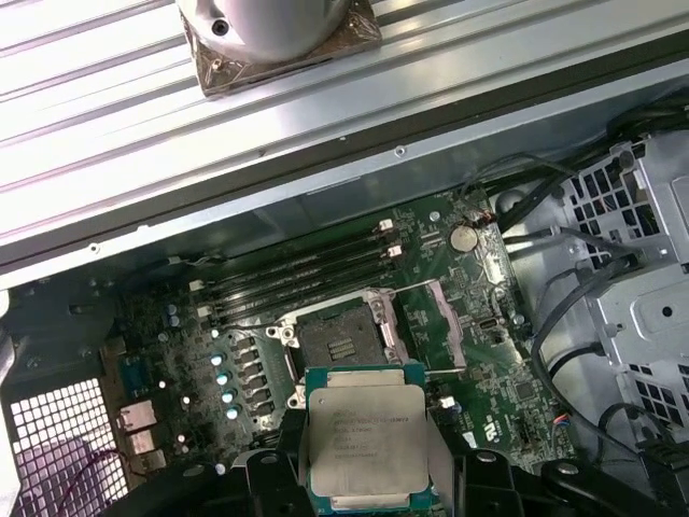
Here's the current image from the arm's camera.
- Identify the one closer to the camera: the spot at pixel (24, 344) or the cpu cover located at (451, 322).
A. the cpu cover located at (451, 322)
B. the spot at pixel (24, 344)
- B
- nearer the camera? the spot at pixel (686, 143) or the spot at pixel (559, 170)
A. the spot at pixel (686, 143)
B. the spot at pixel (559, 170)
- A
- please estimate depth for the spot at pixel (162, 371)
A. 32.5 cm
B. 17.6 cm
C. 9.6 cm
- A
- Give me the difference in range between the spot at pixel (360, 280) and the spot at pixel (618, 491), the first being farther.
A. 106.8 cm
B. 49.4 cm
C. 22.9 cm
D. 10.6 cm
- C
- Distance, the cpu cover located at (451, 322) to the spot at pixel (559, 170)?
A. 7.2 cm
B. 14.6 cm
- B
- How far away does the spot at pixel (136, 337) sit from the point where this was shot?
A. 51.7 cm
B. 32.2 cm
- B
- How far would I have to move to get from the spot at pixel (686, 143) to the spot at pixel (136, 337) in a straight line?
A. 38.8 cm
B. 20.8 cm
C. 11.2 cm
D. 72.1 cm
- A
